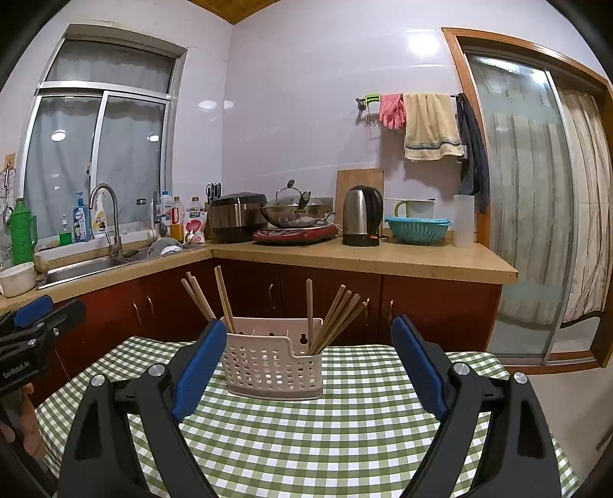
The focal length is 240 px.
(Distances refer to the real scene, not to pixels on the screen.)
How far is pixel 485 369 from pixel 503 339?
1.216 meters

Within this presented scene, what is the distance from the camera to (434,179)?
1.005m

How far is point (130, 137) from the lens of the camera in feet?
3.667

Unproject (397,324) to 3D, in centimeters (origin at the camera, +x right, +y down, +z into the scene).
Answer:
(4.4, 3.3, 10.7)

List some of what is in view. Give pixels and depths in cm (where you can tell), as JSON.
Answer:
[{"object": "sink", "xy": [84, 266]}, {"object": "kettle", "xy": [362, 217], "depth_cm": 86.9}, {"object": "teal colander", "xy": [418, 230], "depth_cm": 85.1}]

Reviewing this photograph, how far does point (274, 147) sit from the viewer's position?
140.9 cm

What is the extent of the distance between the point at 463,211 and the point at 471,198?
0.207ft

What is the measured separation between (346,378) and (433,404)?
1.400 feet

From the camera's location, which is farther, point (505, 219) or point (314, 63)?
point (314, 63)

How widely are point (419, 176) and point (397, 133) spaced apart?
25.5 cm

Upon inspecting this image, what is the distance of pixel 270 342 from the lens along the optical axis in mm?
353

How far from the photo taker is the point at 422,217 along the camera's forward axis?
90.1 centimetres

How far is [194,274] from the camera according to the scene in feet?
3.023

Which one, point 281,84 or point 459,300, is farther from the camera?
point 281,84

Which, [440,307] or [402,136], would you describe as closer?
[440,307]

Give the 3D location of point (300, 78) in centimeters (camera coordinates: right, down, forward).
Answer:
(-5.0, -117.9, 121.5)

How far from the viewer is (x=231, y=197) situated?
3.503 feet

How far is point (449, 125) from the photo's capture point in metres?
0.826
